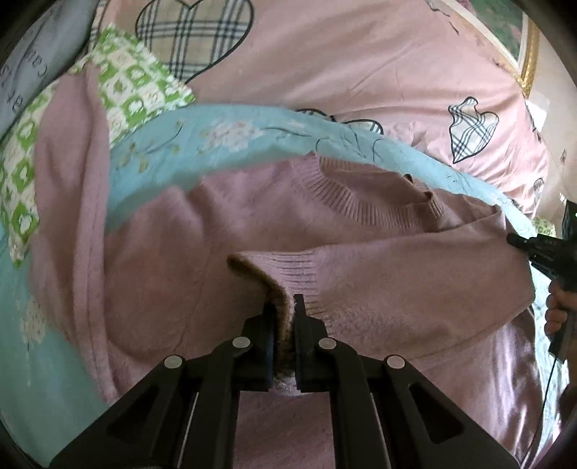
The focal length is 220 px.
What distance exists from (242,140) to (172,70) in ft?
0.677

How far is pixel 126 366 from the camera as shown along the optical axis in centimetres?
9.5

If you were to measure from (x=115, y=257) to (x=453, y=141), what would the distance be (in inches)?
23.49

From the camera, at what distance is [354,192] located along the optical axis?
0.225 m

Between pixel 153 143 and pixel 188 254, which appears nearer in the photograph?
pixel 188 254

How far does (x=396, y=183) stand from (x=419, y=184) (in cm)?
4.2

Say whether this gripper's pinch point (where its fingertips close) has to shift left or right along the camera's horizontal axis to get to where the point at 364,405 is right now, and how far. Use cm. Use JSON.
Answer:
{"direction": "right", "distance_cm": 2.2}

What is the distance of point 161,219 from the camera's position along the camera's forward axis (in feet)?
0.541

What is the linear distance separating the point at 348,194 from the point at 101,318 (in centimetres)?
23.9

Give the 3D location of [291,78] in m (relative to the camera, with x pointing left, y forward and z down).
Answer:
(-0.011, 0.277, -0.255)

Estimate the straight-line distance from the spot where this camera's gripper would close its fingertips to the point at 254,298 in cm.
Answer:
2.5

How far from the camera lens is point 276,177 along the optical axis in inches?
8.39

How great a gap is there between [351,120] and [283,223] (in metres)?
0.273

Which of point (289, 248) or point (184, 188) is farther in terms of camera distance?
point (184, 188)

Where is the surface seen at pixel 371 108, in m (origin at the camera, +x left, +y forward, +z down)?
(-0.150, 0.313, -0.233)

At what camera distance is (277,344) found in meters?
0.090

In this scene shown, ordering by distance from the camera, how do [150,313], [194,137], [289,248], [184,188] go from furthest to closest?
[194,137]
[184,188]
[289,248]
[150,313]

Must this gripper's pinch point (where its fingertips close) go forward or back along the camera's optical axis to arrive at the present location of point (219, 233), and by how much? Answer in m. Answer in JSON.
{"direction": "forward", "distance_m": 0.036}

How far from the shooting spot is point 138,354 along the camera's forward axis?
10.6 centimetres

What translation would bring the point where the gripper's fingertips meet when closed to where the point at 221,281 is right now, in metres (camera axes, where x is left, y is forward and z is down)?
(0.043, 0.019, -0.008)

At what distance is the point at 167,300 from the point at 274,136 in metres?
0.229

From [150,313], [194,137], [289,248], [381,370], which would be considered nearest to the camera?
[381,370]

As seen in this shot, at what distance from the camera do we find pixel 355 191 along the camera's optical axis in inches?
8.91

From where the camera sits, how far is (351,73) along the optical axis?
0.868 ft

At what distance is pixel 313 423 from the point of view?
0.101m

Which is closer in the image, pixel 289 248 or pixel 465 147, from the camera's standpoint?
pixel 289 248

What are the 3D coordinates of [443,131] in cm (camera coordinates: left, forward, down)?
(-33.1, 33.4, -23.4)
